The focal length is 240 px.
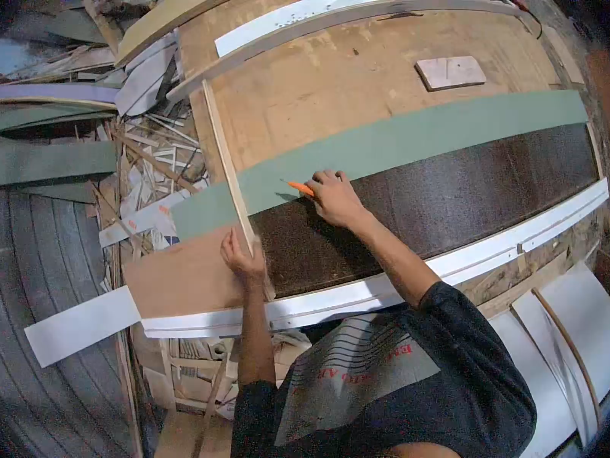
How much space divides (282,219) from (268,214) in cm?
3.6

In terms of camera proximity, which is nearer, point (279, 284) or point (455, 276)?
point (455, 276)

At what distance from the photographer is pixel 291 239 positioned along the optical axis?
1.845ft

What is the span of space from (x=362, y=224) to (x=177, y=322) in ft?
2.036

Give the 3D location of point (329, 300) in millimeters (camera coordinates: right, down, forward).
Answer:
(56, 163, 522)

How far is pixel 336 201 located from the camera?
0.422 metres

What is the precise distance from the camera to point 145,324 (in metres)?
0.658

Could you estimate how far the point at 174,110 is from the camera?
1368mm

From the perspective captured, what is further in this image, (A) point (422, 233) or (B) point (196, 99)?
(B) point (196, 99)

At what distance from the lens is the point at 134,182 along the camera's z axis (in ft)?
4.916

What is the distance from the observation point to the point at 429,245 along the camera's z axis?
1.634 feet

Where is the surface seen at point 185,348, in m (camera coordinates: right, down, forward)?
(-0.967, 0.981, 1.562)

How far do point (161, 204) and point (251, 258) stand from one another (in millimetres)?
1361

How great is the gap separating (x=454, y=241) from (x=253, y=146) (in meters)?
0.552

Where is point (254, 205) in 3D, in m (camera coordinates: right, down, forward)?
(-0.123, -0.057, 0.568)

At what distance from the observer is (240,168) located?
577mm

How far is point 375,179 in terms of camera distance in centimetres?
49.8

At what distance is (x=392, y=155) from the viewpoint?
0.508 metres

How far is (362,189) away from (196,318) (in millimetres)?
584

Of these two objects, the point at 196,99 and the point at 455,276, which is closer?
the point at 455,276

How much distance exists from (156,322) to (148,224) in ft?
3.870
